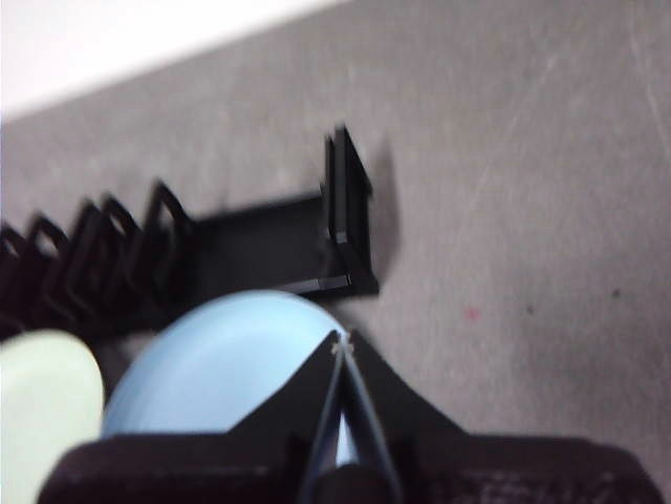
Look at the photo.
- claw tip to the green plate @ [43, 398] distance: 39.5 centimetres
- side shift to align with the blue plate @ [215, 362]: left by 9.6 centimetres
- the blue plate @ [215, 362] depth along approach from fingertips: 18.5 centimetres
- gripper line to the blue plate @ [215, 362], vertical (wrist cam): down by 13.4 centimetres
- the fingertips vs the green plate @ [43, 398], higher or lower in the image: higher
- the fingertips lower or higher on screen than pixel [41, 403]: higher
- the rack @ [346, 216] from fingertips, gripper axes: right by 0.2 centimetres, then down by 2.2 centimetres, then forward by 19.1 centimetres
